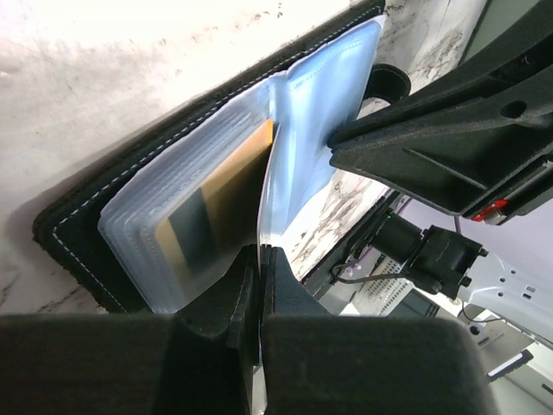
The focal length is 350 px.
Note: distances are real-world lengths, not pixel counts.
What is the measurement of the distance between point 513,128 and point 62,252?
0.581 ft

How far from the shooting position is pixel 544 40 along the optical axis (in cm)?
14.8

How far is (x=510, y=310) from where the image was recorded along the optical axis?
41.3 centimetres

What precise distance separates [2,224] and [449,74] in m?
0.186

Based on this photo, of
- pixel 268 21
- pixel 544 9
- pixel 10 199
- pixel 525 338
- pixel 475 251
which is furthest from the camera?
pixel 525 338

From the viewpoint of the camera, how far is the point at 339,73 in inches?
5.71

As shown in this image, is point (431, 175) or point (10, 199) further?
point (431, 175)

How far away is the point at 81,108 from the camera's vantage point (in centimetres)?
7.6

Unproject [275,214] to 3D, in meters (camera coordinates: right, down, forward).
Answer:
(0.000, 0.003, 0.167)

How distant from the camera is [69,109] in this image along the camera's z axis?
0.242 ft

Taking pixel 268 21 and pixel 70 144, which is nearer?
pixel 70 144

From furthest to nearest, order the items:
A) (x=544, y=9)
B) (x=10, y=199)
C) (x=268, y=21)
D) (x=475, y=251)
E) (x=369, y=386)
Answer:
1. (x=475, y=251)
2. (x=544, y=9)
3. (x=268, y=21)
4. (x=10, y=199)
5. (x=369, y=386)

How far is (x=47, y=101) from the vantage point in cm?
7.0

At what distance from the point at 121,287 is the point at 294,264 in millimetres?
201

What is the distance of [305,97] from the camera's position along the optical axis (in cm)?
13.2

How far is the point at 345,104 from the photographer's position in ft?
0.554

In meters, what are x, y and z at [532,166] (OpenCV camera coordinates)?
(0.120, -0.019, 0.160)

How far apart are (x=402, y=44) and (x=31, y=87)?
207 mm

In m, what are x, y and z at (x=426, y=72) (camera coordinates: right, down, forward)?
(0.128, -0.115, 0.296)

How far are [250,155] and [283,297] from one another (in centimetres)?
4.8

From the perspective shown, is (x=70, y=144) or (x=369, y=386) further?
(x=70, y=144)

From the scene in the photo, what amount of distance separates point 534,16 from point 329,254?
12.12 inches

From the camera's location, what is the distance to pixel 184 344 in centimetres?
4.1
